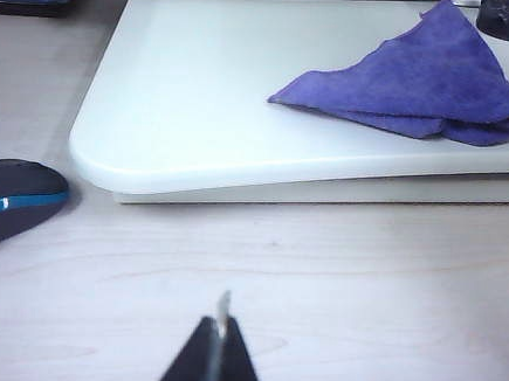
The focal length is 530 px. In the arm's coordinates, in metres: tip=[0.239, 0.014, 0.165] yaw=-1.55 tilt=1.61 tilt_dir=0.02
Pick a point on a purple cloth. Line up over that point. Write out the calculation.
Purple cloth: at (415, 81)
Where the gripper would land: below the picture
Gap right in the picture ~ 0.111 m
Gap up in the picture ~ 0.277 m
Picture right, in the arm's axes = (cos(yaw), sin(yaw)) = (cos(-1.55), sin(-1.55)) = (0.021, -1.000)
Picture up, in the arm's axes = (-sin(yaw), cos(yaw)) = (1.000, 0.021)
Move = gap right * picture right + gap up * picture up = 0.111 * (0.021, -1.000) + 0.277 * (1.000, 0.021) = (0.279, -0.105) m
Goal = tip + move = (0.239, 0.014) + (0.279, -0.105) = (0.518, -0.091) m
Distance to move = sqrt(0.279**2 + (-0.105)**2) = 0.298 m
Already lined up (within 0.02 m)? 0.298 >= 0.02, so no
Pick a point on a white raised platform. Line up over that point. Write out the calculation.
White raised platform: at (194, 145)
Where the gripper would land: below the picture
Gap right in the picture ~ -0.036 m
Gap up in the picture ~ 0.228 m
Picture right, in the arm's axes = (cos(yaw), sin(yaw)) = (cos(-1.55), sin(-1.55)) = (0.021, -1.000)
Picture up, in the arm's axes = (-sin(yaw), cos(yaw)) = (1.000, 0.021)
Move = gap right * picture right + gap up * picture up = -0.036 * (0.021, -1.000) + 0.228 * (1.000, 0.021) = (0.227, 0.041) m
Goal = tip + move = (0.239, 0.014) + (0.227, 0.041) = (0.466, 0.055) m
Distance to move = sqrt(0.227**2 + 0.041**2) = 0.231 m
Already lined up (within 0.02 m)? 0.231 >= 0.02, so no
